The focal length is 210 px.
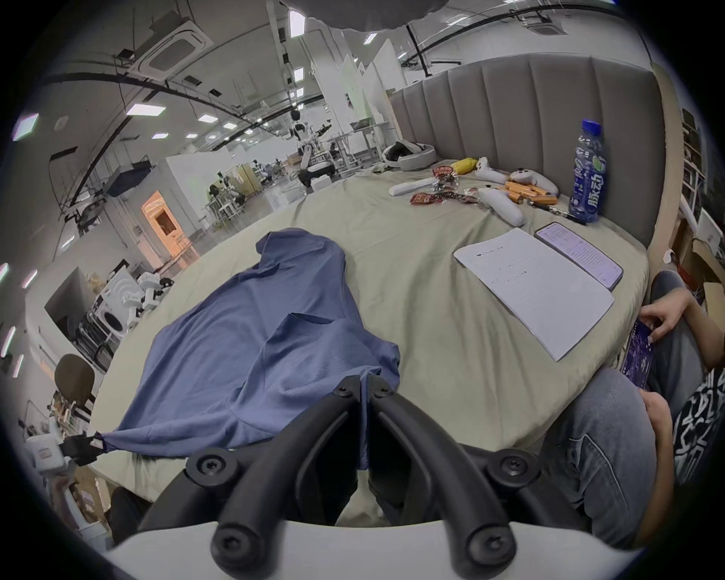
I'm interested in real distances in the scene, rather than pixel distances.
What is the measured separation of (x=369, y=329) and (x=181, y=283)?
1009 mm

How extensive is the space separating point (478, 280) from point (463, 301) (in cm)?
4.1

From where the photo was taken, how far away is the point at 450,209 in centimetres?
42.3

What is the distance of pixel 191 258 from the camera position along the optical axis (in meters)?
3.872

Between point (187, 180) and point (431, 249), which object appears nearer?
point (431, 249)

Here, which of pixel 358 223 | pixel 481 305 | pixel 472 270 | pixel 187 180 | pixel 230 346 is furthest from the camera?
pixel 187 180

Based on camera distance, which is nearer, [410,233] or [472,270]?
[472,270]

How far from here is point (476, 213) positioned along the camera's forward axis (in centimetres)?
37.8

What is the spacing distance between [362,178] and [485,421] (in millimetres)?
935

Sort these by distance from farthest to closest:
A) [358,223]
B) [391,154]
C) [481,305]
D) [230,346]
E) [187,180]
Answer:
[187,180], [391,154], [358,223], [230,346], [481,305]

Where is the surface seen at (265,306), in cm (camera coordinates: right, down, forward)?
(-18.2, 3.0, 37.6)

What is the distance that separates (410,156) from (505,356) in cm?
75.7

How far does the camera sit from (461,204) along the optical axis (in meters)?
0.421

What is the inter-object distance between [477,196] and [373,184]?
0.421 meters

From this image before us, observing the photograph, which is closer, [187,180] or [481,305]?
[481,305]

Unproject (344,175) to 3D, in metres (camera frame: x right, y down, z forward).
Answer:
(-0.337, -2.099, 3.565)

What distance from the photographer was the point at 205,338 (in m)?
0.371

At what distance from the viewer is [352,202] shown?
0.641 meters

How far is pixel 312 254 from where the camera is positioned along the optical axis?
1.484 feet

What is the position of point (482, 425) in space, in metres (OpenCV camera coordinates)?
(0.104, 0.117, 0.143)

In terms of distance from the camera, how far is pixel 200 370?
0.999ft

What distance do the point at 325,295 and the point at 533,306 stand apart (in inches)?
11.61

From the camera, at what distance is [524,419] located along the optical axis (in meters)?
0.130
